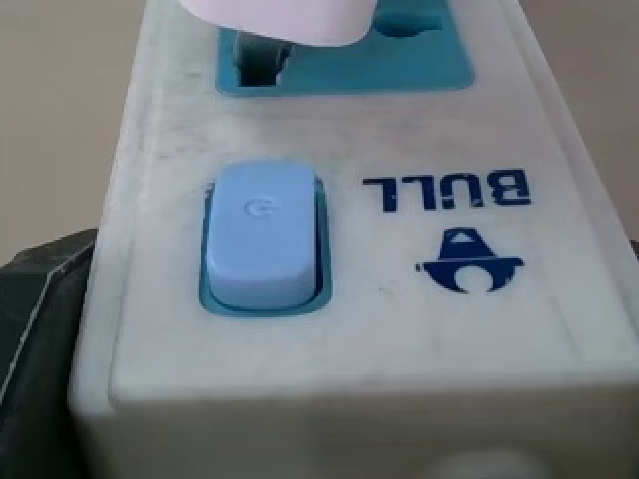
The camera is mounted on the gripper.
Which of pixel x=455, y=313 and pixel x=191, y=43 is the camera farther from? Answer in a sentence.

The more distant is pixel x=191, y=43.

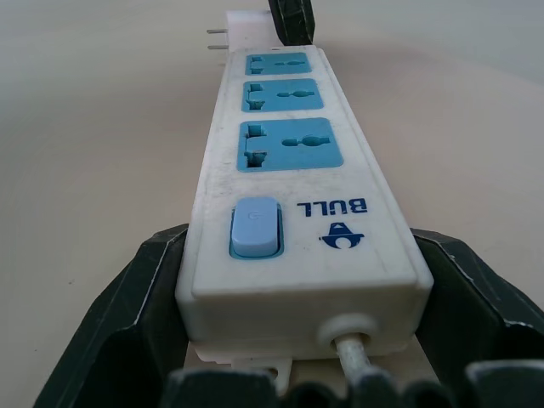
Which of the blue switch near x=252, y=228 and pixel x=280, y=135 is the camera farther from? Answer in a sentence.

The more distant is pixel x=280, y=135.

